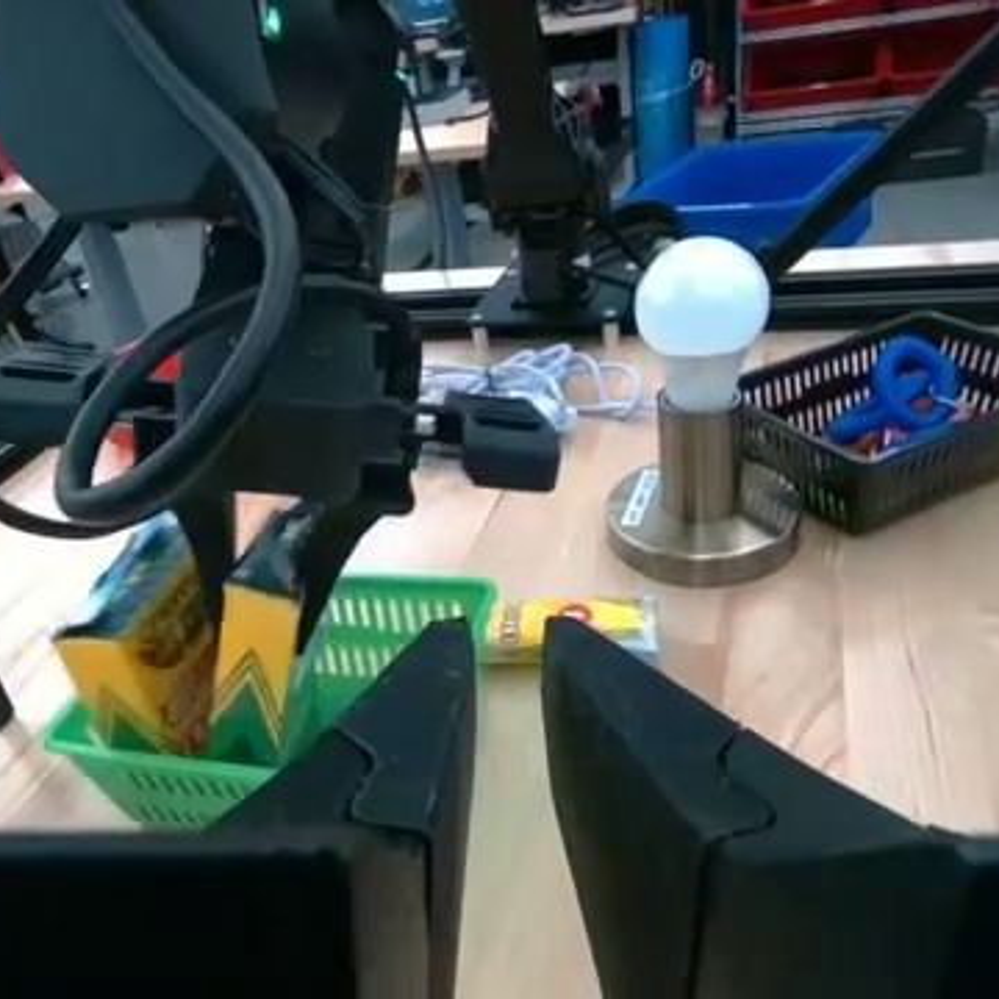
the white bulb separation from fingertips:
323 millimetres
remaining stroke from the jaw tips to the green basket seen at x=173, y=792:
172 millimetres
lateral correction for the green basket:
103 millimetres to the left
gripper line to the green basket, vertical (wrist cam):
151 millimetres down
